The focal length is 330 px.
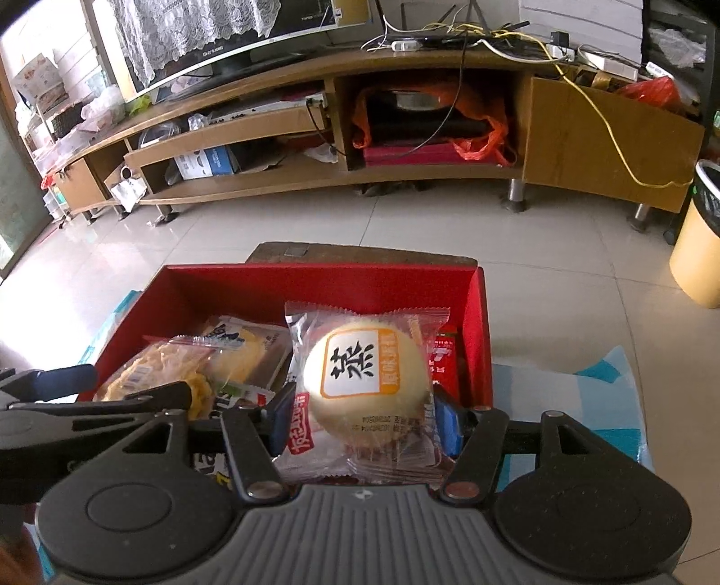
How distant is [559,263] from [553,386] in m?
0.528

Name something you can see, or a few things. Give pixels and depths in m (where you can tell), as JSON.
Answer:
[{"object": "box", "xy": [315, 279], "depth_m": 0.255}, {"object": "clear-wrapped round steamed cake", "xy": [365, 373]}]

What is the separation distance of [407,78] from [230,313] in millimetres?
645

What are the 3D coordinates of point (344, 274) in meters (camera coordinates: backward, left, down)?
(-0.248, 0.014, -0.029)

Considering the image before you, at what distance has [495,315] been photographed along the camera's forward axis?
0.587 metres

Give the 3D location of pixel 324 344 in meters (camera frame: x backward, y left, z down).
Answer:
(-0.127, 0.015, 0.012)

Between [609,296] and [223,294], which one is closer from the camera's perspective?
[223,294]

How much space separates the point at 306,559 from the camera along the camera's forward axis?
0.129 feet

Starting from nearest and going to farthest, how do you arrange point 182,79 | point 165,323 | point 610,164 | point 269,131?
point 165,323, point 610,164, point 269,131, point 182,79

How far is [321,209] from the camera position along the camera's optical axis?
2.874 feet

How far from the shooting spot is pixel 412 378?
0.118 meters

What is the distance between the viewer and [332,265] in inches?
9.74

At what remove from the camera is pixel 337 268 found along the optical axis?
0.806ft

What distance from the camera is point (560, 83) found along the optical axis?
42.6cm

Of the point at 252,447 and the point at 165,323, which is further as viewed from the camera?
the point at 165,323

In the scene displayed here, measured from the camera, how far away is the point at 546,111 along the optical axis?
48.3 cm

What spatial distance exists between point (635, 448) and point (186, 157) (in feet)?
3.841

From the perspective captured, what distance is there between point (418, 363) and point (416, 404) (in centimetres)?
1.5
